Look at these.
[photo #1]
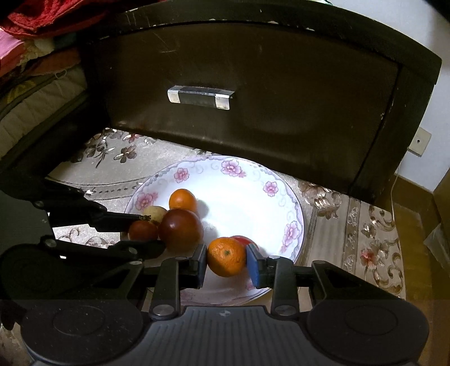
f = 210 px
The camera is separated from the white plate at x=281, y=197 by 8.5 inches.
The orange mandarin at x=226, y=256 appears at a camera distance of 4.9 inches.
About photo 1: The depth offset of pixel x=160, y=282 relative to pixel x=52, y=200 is -1.6 inches.
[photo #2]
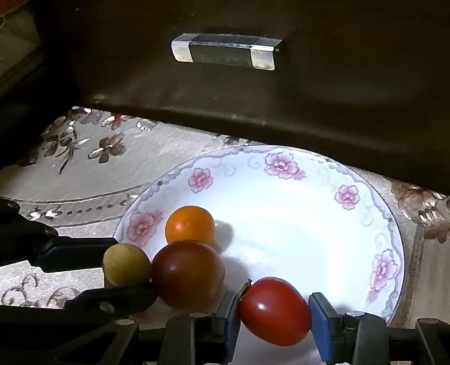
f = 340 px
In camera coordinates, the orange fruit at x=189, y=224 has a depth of 8.1 inches.
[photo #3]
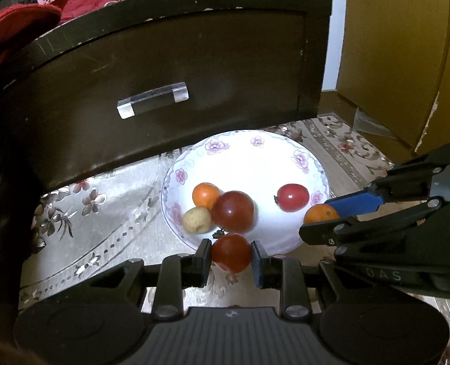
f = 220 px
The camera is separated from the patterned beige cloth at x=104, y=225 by 9.5 inches.
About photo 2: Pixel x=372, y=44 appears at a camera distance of 7.8 inches.
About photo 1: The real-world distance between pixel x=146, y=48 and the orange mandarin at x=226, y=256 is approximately 11.0 inches.
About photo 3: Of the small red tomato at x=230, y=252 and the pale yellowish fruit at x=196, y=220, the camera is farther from the pale yellowish fruit.
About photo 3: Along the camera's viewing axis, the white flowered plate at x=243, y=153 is 11.2 inches out.
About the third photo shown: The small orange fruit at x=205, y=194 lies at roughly 8.7 inches from the camera.
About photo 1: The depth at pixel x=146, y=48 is 8.5 inches.
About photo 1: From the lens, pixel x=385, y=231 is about 8.2 inches away.
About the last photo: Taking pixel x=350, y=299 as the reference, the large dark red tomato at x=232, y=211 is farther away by 5.4 inches.
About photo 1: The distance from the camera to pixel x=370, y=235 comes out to 8.2 inches.
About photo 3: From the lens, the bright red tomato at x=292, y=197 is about 8.4 inches away.
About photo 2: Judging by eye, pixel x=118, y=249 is 6.7 inches from the camera.
